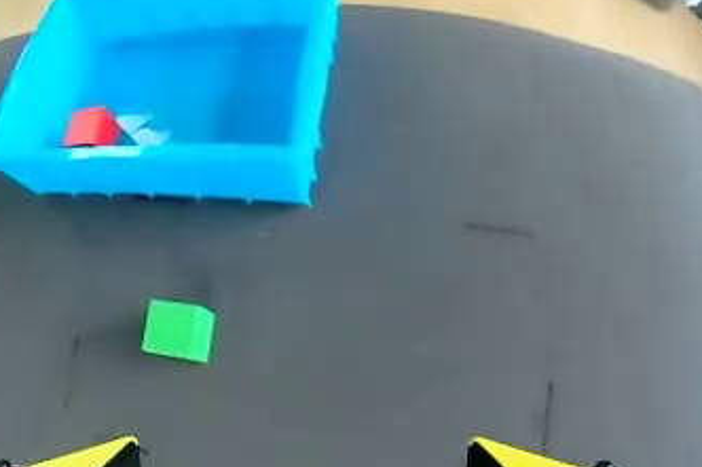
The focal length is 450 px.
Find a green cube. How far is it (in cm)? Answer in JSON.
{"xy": [178, 332], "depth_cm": 23.5}
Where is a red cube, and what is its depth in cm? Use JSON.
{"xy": [89, 125], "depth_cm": 26.6}
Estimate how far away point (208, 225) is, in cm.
27.7
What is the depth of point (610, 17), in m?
1.069
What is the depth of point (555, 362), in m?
0.239
